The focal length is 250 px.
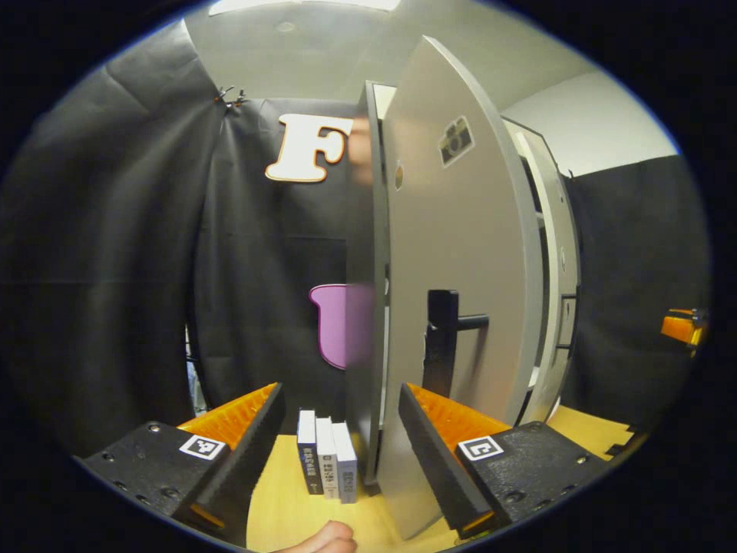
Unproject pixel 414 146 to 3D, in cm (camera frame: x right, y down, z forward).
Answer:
(5.6, -17.0, 24.4)

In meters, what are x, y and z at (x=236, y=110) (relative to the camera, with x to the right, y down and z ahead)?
(-0.454, -0.695, 0.594)

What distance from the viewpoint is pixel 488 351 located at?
5.18 inches

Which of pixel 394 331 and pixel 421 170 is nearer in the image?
pixel 421 170

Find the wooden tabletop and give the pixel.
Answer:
[285,514]

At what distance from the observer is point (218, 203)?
0.566 metres

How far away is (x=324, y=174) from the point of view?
26.05 inches

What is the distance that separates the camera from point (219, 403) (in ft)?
1.731

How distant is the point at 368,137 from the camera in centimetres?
36.4

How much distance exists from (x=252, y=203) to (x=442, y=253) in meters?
0.610

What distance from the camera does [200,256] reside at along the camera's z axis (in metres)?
0.531

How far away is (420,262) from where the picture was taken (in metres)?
0.246

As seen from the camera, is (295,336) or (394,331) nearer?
(394,331)

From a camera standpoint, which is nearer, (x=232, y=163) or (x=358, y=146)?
(x=358, y=146)

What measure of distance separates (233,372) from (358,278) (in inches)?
18.83

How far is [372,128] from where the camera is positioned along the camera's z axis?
354mm

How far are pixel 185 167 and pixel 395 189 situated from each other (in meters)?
0.527

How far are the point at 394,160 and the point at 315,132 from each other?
51.7cm
